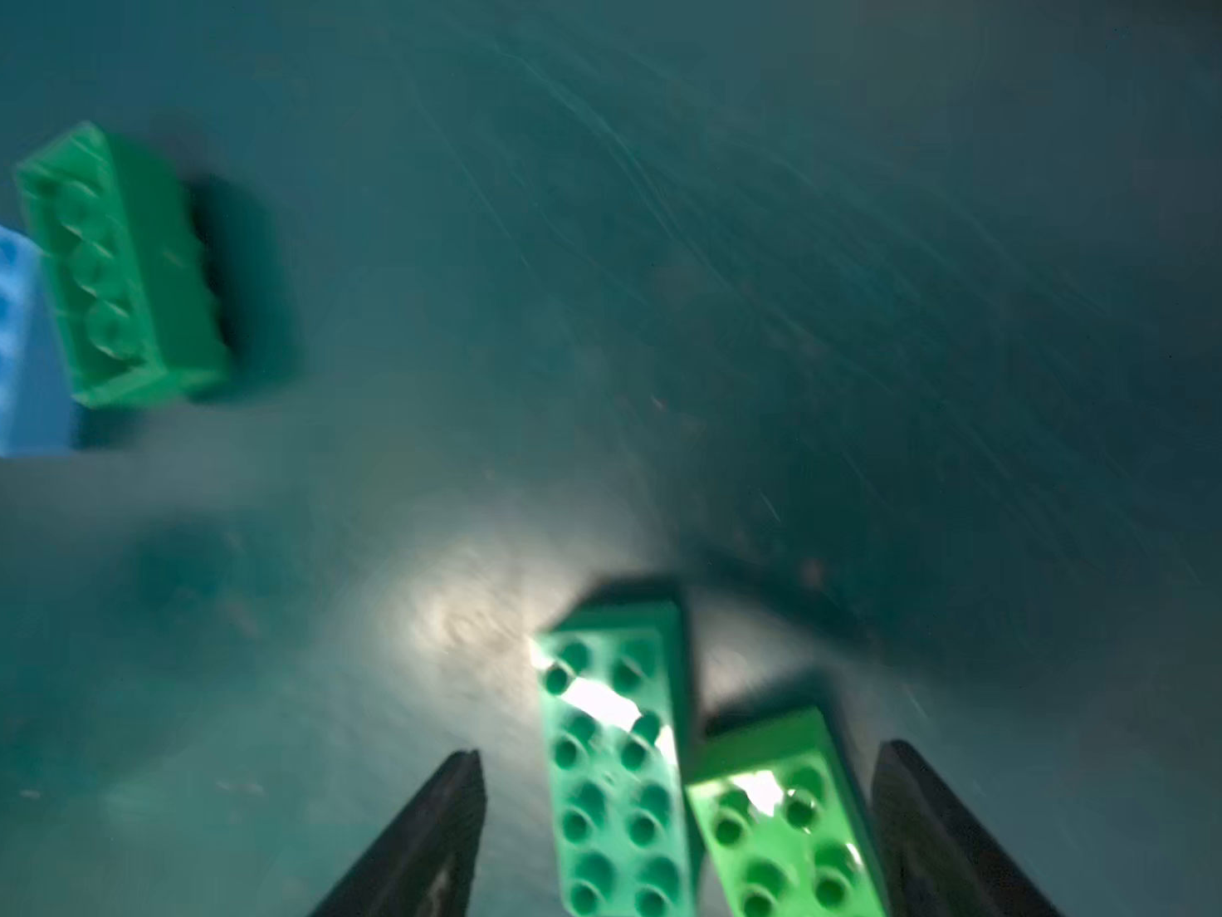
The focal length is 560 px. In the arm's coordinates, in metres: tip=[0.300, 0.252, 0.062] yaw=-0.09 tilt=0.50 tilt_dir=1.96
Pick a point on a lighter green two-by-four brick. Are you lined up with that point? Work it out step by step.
Lighter green two-by-four brick: pixel (794, 854)
Spot straight below the gripper: (686, 693)
Error right in the image: about 0.024 m
Error up in the image: about -0.029 m
Image right, in the arm's axes = (cos(yaw), sin(yaw)) = (cos(-0.09), sin(-0.09)) = (0.996, -0.090)
Image up, in the arm's axes = (-sin(yaw), cos(yaw)) = (0.090, 0.996)
Move = error right * image right + error up * image up = 0.024 * (0.996, -0.090) + (-0.029) * (0.090, 0.996) = (0.021, -0.031) m
New position = tip + move = (0.300, 0.252) + (0.021, -0.031) = (0.321, 0.221) m
Length of the move = sqrt(0.021^2 + (-0.031)^2) = 0.037 m
Lined up (within 0.02 m)? 0.037 >= 0.02, so no
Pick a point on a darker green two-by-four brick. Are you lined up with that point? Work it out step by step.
Darker green two-by-four brick: pixel (622, 758)
Spot straight below the gripper: (686, 693)
Error right in the image: about -0.013 m
Error up in the image: about -0.011 m
Image right, in the arm's axes = (cos(yaw), sin(yaw)) = (cos(-0.09), sin(-0.09)) = (0.996, -0.090)
Image up, in the arm's axes = (-sin(yaw), cos(yaw)) = (0.090, 0.996)
Move = error right * image right + error up * image up = -0.013 * (0.996, -0.090) + (-0.011) * (0.090, 0.996) = (-0.014, -0.010) m
New position = tip + move = (0.300, 0.252) + (-0.014, -0.010) = (0.286, 0.242) m
Length of the move = sqrt((-0.014)^2 + (-0.010)^2) = 0.017 m
Lined up (within 0.02 m)? 0.017 < 0.02, so yes
